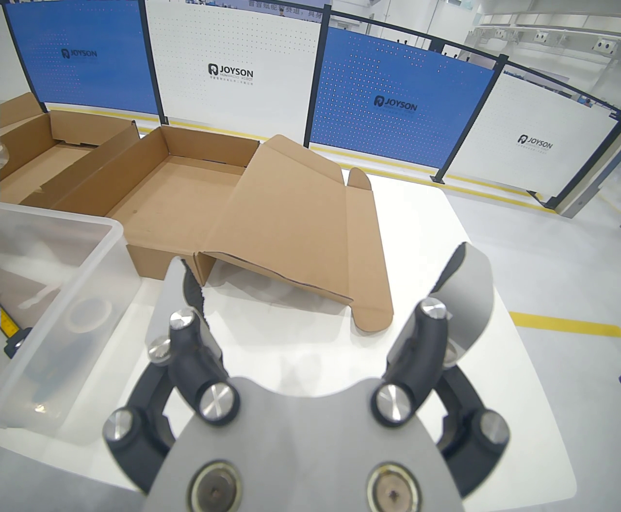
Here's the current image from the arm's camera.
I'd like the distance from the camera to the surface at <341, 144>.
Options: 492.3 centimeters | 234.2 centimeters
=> 234.2 centimeters
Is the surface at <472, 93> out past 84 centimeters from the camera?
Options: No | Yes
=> Yes
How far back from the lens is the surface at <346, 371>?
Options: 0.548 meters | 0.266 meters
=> 0.266 meters
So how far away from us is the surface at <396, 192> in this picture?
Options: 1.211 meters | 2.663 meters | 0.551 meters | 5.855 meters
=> 0.551 meters
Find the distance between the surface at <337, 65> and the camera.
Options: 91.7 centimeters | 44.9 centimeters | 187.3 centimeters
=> 187.3 centimeters
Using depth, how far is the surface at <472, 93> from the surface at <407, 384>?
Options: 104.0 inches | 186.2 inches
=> 104.0 inches
